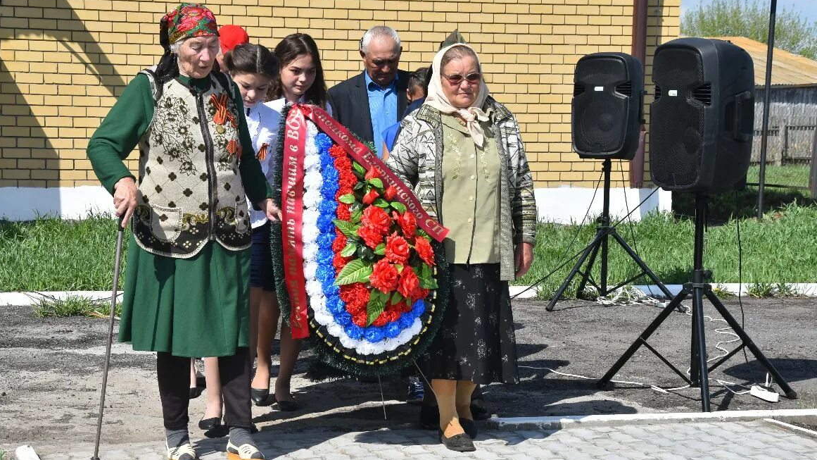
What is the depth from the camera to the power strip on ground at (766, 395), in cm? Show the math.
Edges: (750, 388), (779, 399)
Real size across the view ≈ 17.7 cm
Apparent size = √((779 − 750)² + (399 − 388)²) = 31 px
Focal length ≈ 1150 px
Depth = focal length × real size ÷ apparent size = 1150 × 17.7 ÷ 31 = 656.6 cm
